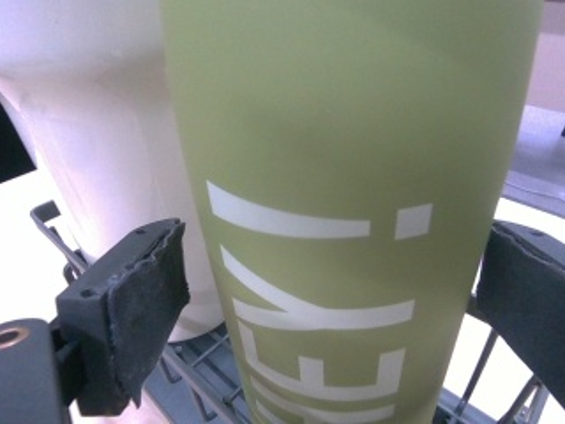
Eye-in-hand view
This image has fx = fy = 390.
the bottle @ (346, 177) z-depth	4.5 centimetres
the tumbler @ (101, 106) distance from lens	12.1 centimetres
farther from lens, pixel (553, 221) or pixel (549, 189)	Pixel (549, 189)
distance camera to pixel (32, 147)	13.8 centimetres
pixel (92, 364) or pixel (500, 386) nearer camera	Pixel (92, 364)
